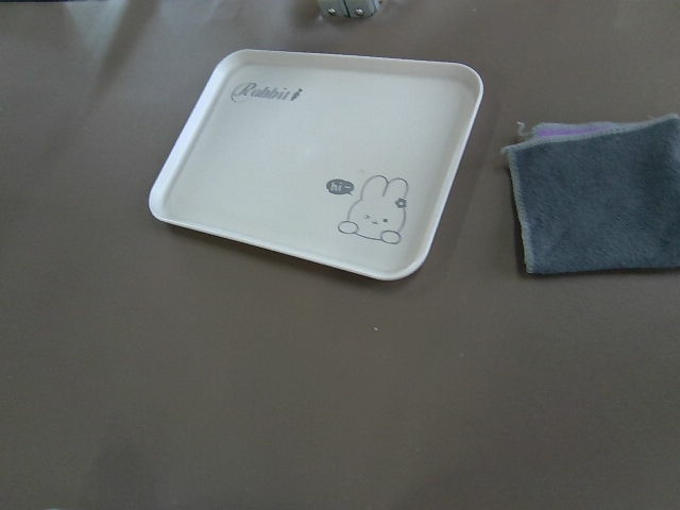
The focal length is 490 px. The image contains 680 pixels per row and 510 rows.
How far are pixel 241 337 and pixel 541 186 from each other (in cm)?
28.3

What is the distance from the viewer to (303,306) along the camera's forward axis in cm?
43.0

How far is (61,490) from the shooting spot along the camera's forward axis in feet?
1.432

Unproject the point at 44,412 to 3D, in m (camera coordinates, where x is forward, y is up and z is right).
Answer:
(0.475, -0.155, -0.288)

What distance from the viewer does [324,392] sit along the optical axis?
395 mm

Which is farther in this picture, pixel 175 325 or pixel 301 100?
pixel 301 100

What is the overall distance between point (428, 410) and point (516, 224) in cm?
16.3

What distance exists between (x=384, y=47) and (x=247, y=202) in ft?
0.707

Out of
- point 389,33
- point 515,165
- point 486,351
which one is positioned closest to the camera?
point 486,351

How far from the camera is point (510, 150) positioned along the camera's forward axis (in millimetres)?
408

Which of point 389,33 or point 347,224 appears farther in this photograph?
point 389,33

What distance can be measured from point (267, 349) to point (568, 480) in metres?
0.247

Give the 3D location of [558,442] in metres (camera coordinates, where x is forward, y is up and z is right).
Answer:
(0.331, -0.128, 0.146)

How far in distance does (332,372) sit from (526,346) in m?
0.151

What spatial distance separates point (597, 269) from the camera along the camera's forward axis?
1.181ft

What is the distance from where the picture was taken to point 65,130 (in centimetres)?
63.3

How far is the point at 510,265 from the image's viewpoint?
1.267 ft

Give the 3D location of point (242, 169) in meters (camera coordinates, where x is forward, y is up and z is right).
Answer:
(0.510, 0.087, -0.102)

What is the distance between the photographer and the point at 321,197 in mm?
466

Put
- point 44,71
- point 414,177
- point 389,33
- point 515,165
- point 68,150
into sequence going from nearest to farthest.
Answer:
point 515,165 < point 414,177 < point 389,33 < point 68,150 < point 44,71

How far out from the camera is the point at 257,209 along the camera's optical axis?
48.4cm

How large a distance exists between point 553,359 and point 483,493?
0.104 m

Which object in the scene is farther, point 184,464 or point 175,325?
point 175,325
